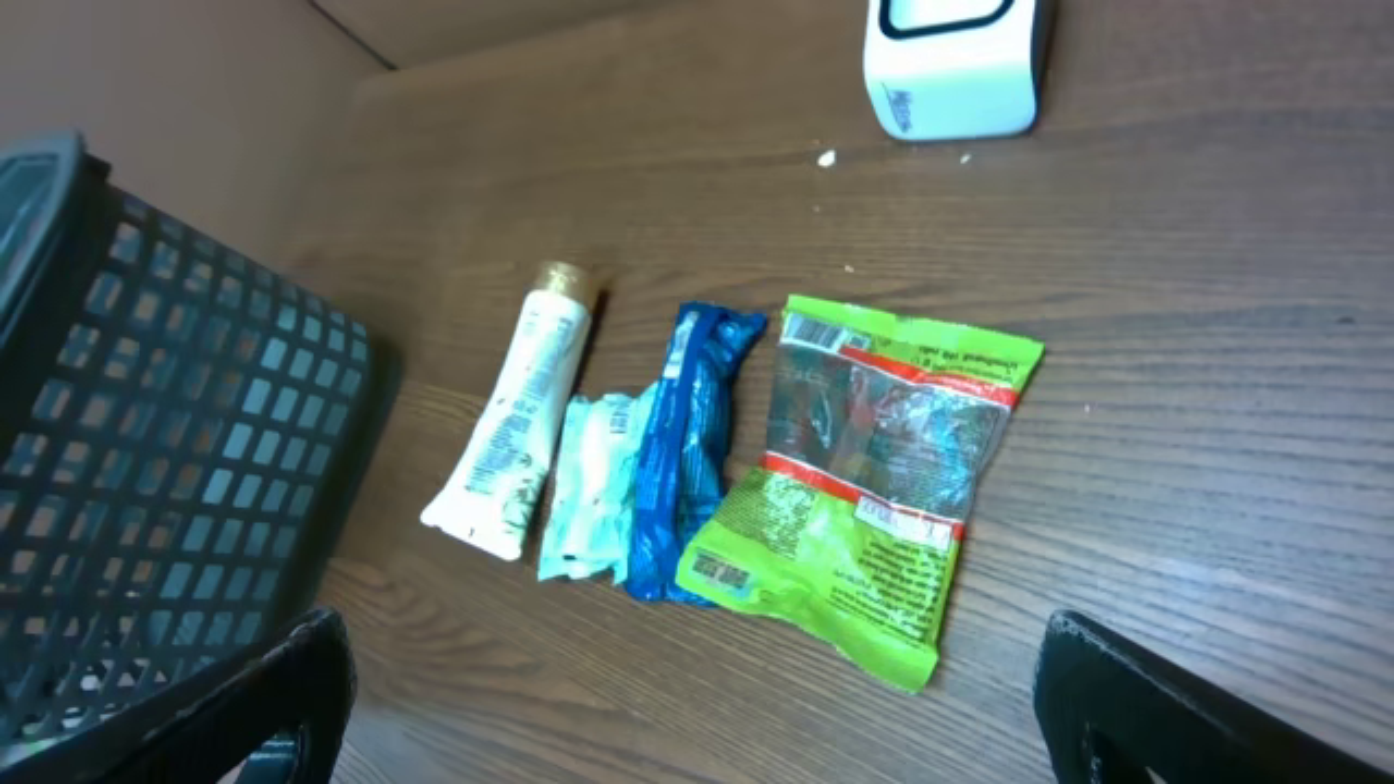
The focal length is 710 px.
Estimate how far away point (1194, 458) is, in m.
0.30
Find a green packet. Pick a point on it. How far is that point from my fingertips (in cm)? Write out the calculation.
Where the fingertips would meet: at (689, 648), depth ≈ 9.5 cm
Green packet: at (824, 547), depth ≈ 35.2 cm
Ahead = object depth - fingertip depth = 35.2 - 9.5 = 25.7 cm
Right of the fingertips ≈ 6.7 cm
Down from the fingertips ≈ 4.4 cm
Total distance = √(ahead² + right² + down²) = √(25.7² + 6.7² + 4.4²) = 26.9 cm
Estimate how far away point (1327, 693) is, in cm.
26.0
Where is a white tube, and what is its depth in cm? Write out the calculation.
Location: (482, 508)
Opposite edges: (467, 541), (591, 286)
Size in the image = √((591 - 467)² + (541 - 286)²) = 284 px
True size ≈ 20.0 cm
Distance = focal length × true size / size in the image = 710 × 20.0 / 284 = 50.0 cm
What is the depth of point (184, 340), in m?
0.49
